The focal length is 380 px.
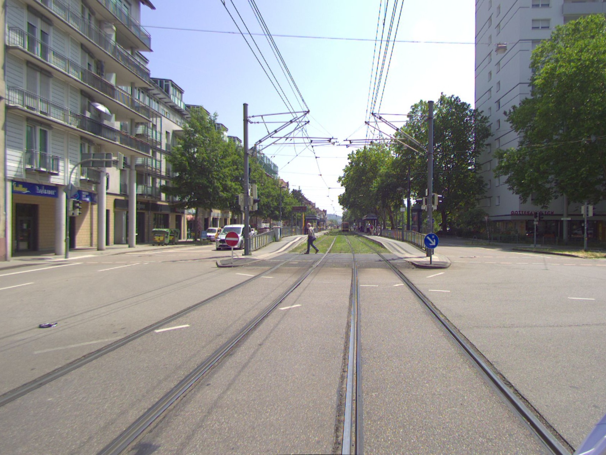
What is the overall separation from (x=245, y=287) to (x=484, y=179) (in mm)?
55958

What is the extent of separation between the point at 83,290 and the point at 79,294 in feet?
2.24

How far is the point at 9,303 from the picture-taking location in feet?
26.5

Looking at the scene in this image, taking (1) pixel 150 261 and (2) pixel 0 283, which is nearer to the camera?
(2) pixel 0 283

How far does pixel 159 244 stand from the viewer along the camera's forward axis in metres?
33.6

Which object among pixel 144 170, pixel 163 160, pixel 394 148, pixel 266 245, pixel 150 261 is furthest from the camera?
pixel 394 148

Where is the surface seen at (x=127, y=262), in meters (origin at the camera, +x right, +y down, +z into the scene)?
(-8.03, 1.52, 17.59)

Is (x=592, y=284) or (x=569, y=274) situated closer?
(x=592, y=284)

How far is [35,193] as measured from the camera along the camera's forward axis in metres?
20.6

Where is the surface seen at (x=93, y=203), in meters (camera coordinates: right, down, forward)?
(-15.87, -1.78, 29.28)

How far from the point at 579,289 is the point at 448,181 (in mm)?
51090

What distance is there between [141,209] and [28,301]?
104ft

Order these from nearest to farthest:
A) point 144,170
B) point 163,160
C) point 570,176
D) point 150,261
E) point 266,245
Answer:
point 150,261, point 266,245, point 570,176, point 144,170, point 163,160

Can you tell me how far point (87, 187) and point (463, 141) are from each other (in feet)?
160

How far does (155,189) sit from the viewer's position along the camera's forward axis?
38.2 metres

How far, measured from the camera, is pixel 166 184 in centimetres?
3827

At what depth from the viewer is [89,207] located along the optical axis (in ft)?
100

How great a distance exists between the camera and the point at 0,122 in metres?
17.9

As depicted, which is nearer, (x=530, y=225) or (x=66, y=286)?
(x=66, y=286)

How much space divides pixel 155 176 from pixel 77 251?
18539mm

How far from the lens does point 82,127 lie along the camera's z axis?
23.5 meters

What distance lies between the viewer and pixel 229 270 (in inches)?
524

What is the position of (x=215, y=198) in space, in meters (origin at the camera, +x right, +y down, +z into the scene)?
(-9.12, -2.86, 39.59)
